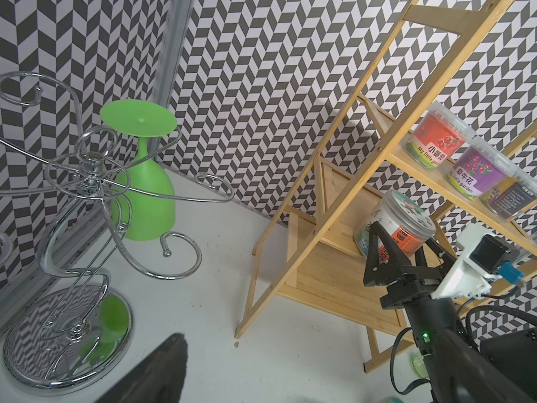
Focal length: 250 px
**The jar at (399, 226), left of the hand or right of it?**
right

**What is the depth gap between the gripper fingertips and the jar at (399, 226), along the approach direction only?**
~23.2 centimetres

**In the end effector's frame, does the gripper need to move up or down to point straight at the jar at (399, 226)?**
down

